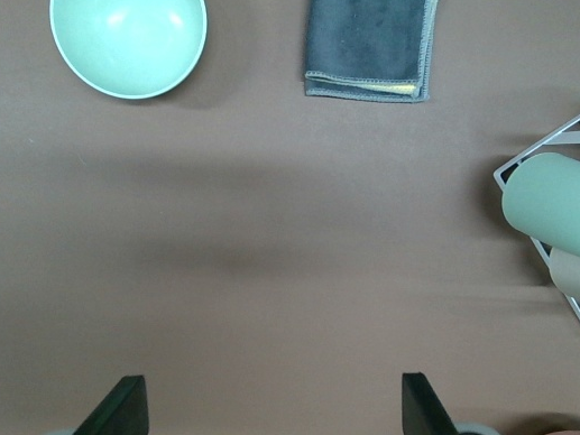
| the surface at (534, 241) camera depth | 45.5 cm |
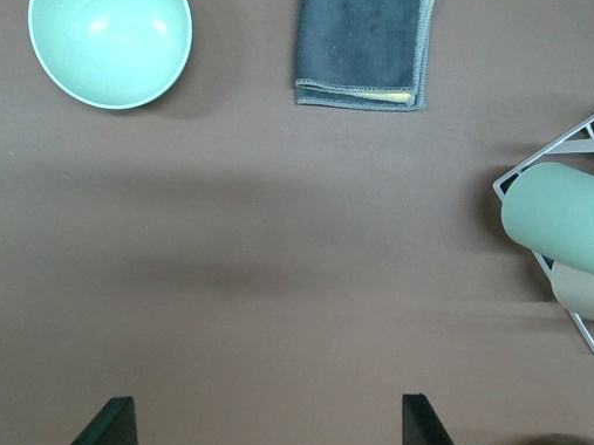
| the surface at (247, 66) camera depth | 44.0 cm |
